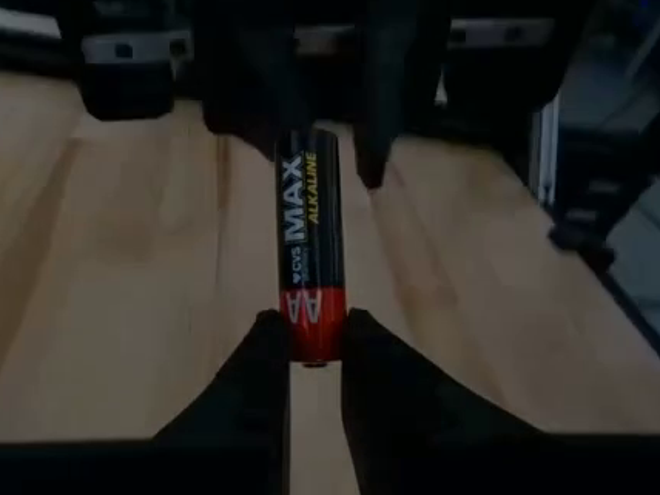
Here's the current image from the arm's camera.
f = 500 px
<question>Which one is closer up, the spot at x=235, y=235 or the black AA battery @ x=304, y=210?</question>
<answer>The black AA battery @ x=304, y=210.</answer>
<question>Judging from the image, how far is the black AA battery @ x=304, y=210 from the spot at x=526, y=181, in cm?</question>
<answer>54.6 centimeters.</answer>
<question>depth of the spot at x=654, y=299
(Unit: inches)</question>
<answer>84.1 inches.</answer>
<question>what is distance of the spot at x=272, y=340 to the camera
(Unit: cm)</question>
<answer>8.9 centimeters.</answer>
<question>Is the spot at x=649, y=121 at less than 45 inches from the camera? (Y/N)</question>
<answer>Y.</answer>
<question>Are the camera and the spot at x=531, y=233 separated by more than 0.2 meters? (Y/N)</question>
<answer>Y.</answer>
